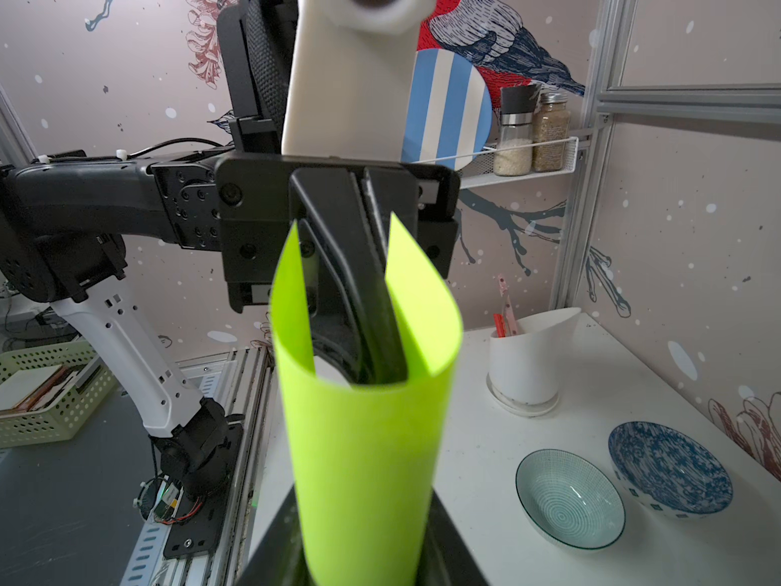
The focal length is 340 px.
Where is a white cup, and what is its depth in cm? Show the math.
Position in the image: (525, 365)
Edge pixels: (513, 412), (538, 314)
Size in the image = √((538 − 513)² + (412 − 314)²) = 101 px
Actual size ≈ 16.1 cm
Distance = focal length × actual size ÷ size in the image = 340 × 16.1 ÷ 101 = 54.2 cm
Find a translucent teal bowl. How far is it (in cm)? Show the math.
Position in the image: (569, 498)
Edge pixels: (544, 535), (594, 466)
Size in the image = √((594 − 544)² + (535 − 466)²) = 85 px
Actual size ≈ 10.3 cm
Distance = focal length × actual size ÷ size in the image = 340 × 10.3 ÷ 85 = 41.2 cm
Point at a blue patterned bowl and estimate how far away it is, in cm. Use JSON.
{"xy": [666, 469], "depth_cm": 45.4}
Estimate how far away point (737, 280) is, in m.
0.481
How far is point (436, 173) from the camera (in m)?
0.152
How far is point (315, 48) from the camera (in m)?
0.114
